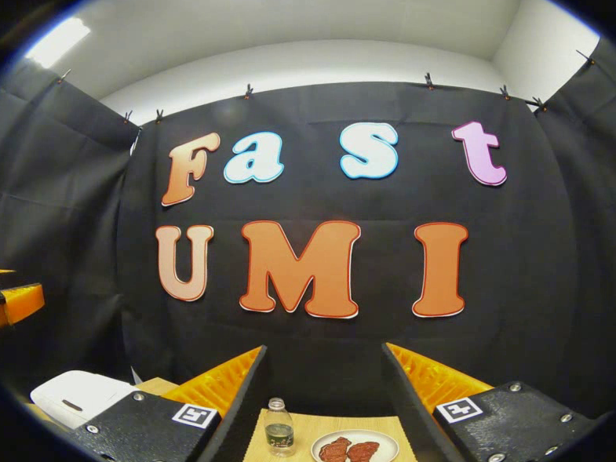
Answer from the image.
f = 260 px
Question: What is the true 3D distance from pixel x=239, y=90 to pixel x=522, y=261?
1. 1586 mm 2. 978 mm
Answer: 1

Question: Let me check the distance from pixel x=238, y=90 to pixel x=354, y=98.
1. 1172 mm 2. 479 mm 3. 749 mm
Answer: 3

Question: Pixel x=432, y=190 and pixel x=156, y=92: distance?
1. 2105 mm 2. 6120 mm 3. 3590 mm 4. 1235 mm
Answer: 1

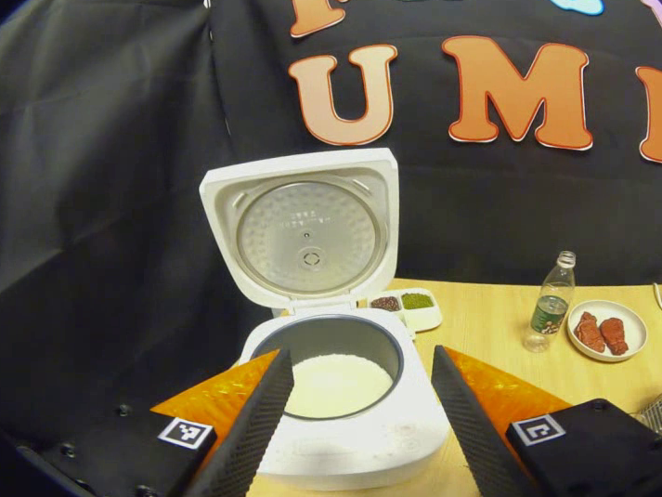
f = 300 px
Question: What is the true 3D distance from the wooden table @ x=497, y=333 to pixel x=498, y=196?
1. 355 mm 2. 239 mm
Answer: 1

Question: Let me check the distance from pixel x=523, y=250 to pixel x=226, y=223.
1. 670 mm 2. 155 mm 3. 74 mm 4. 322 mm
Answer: 1

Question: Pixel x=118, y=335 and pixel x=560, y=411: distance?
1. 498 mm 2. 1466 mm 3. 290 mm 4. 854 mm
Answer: 4

